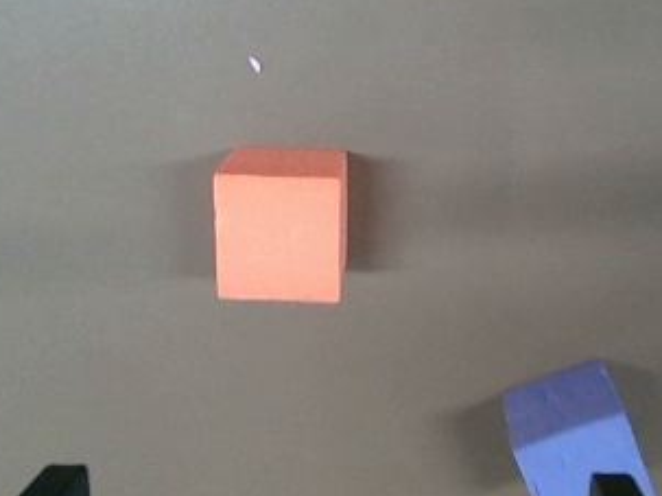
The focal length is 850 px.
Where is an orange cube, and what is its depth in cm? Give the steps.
Location: (282, 226)
Endpoints: (215, 226), (348, 226)
Size in pixels = 348 - 215 = 133 px
True size ≈ 6.3 cm
Depth = focal length × true size / size in pixels = 850 × 6.3 / 133 = 40.3 cm
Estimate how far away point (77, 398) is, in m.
0.49
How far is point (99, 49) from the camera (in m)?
0.44
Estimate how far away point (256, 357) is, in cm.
48.6
